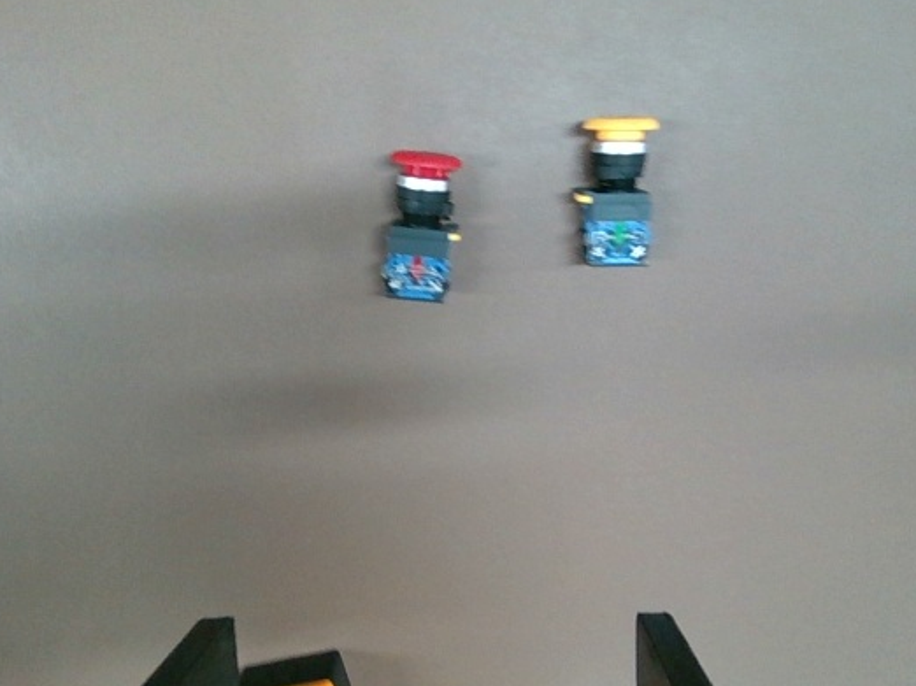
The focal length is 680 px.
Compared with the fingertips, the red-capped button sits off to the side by 18 millimetres left.
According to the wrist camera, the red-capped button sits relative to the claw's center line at 146 millimetres up.
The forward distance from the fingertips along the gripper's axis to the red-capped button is 199 millimetres.
